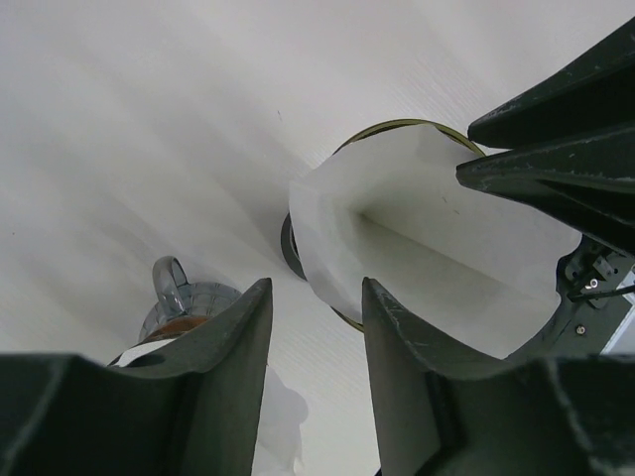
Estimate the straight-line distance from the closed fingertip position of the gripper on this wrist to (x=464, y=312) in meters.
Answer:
0.081

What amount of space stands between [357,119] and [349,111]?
0.011 m

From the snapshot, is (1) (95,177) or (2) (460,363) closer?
(2) (460,363)

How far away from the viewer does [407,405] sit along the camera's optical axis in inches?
2.80

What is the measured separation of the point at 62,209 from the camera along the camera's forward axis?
0.338 meters

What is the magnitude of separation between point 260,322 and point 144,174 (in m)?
0.290

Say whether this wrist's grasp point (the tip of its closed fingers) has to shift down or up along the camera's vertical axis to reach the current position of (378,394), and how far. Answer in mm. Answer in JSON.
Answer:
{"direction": "down", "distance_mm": 25}

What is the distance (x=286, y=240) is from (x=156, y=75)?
193 mm

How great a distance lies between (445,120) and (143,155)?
307 mm

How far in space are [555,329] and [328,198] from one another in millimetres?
383

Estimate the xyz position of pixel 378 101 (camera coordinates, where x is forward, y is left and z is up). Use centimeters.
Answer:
(39.8, -5.9, 14.4)

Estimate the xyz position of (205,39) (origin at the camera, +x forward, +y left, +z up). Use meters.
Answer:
(0.364, 0.109, 0.191)

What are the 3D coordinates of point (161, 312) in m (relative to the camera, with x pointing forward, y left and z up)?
(0.287, 0.119, -0.053)

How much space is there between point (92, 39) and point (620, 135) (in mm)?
405

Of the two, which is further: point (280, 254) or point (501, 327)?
point (280, 254)

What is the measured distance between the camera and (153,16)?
1.163ft

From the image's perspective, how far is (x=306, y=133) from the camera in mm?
383

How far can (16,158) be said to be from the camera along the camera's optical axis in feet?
1.086

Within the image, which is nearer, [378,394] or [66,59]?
[378,394]

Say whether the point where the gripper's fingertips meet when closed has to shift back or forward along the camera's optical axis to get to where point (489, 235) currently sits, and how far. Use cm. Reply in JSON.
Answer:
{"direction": "forward", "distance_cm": 4.1}

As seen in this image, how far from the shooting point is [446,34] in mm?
414

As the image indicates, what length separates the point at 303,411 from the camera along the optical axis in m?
0.378

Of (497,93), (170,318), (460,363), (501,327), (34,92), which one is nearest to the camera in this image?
(460,363)

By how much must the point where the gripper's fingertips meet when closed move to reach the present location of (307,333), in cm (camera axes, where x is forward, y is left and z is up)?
(23.2, 1.2, -7.3)

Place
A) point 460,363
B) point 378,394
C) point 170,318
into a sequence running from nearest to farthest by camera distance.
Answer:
point 460,363 → point 378,394 → point 170,318

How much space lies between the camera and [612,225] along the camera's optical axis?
0.128 meters

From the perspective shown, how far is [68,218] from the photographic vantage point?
1.112 ft
